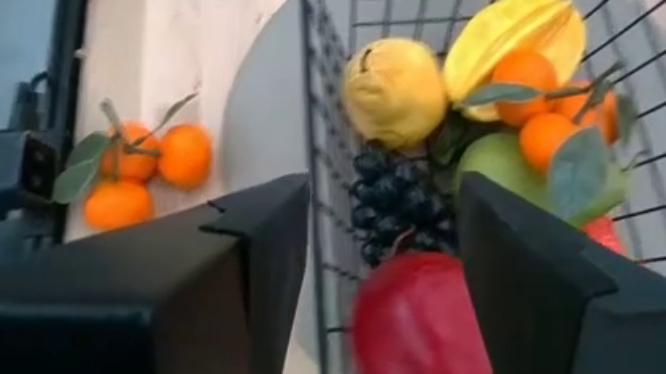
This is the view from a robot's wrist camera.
If a torch held at the camera lights two identical objects, which ends up lit more weakly, the red apple or the lemon?
The lemon
Putting the green pear into the spot the lemon currently occupies means moving it which way in the image, left or right?
Left
Were this image turned on its side clockwise, would the lemon be shown below or above the green pear?
Above
From the camera's view, if the gripper moved a little rightward, would the space between it and the starfruit get larger or smaller?
Smaller
If a photographer sorted just the red apple and the starfruit into near and far layers, would the red apple go in the background or the foreground?
The foreground
In image coordinates where y increases downward, which object has the smaller y value: the green pear or the red apple?
The green pear
